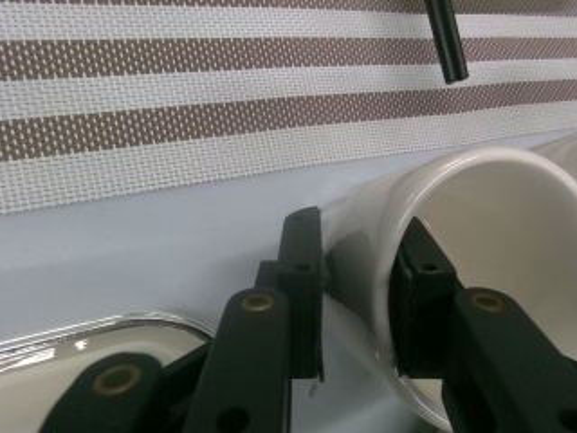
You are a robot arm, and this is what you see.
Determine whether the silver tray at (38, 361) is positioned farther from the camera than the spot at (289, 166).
Nope
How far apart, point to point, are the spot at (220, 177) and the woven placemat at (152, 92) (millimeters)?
34 mm or so.
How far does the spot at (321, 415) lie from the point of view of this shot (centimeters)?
Approximately 13.9 cm.
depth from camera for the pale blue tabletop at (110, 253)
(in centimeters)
It's 12.1 cm away.
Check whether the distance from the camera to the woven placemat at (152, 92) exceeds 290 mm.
Nope
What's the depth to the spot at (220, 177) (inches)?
I'd say 5.2 in.
